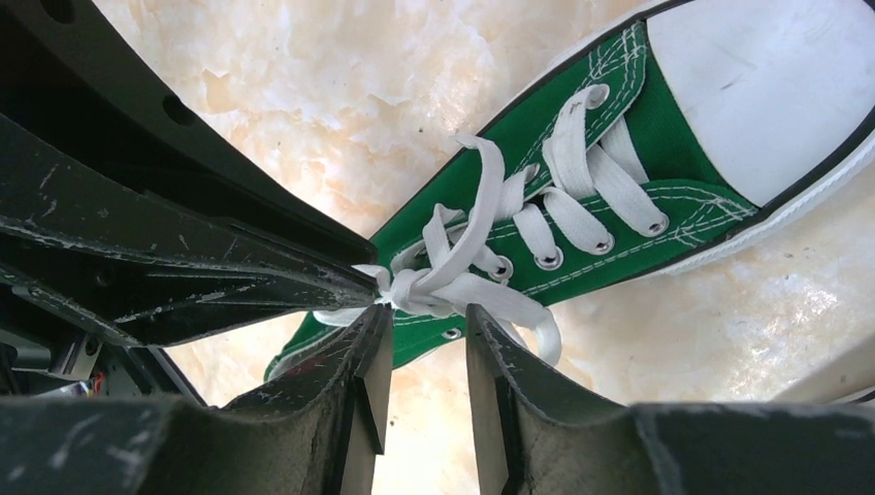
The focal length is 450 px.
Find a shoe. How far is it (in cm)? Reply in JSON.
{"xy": [687, 131], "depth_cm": 13.4}
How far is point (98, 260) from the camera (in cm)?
12.0
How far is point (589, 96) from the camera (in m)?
0.143
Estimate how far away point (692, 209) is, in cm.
13.7
